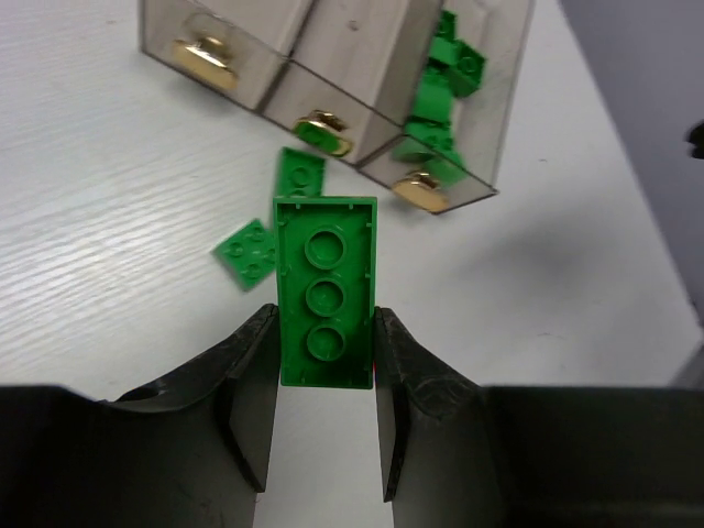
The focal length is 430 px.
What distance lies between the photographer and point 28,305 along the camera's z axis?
22.1 cm

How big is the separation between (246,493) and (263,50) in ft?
0.706

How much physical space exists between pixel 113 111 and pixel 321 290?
0.644 feet

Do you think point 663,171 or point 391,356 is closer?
point 391,356

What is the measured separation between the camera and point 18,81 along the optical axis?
0.761 ft

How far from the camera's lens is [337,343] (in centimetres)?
14.4

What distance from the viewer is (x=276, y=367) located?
0.132 meters

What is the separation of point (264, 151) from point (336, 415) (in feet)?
0.602

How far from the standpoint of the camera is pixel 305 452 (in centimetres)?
27.6

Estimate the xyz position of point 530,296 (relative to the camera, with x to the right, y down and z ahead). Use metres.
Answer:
(0.167, 0.025, 0.384)

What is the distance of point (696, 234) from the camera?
0.510 m

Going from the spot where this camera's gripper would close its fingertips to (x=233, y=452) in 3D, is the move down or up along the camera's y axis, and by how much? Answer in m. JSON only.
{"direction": "down", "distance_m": 0.019}

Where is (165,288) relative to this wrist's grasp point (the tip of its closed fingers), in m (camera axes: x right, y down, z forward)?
(-0.099, -0.005, 0.102)

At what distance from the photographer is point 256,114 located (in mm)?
291

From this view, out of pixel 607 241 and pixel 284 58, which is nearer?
pixel 284 58

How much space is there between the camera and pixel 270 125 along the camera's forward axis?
29.4 centimetres

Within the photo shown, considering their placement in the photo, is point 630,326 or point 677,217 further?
point 677,217

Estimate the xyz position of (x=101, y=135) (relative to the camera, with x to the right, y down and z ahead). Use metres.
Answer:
(-0.140, -0.076, 0.247)

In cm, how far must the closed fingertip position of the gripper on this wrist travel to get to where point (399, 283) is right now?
18.1

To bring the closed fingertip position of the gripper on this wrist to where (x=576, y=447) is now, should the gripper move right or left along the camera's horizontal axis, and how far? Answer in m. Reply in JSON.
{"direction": "right", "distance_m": 0.022}

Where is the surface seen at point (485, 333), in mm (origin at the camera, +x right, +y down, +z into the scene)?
(117, 54, 355)

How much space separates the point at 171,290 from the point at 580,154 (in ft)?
1.363

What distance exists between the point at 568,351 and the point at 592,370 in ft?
0.126

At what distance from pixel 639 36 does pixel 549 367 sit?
1.242 feet

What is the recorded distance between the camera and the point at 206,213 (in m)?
0.268

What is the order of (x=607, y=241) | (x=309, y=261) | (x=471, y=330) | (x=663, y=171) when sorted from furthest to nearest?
(x=663, y=171), (x=607, y=241), (x=471, y=330), (x=309, y=261)

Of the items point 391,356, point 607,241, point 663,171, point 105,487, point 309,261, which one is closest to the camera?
point 105,487
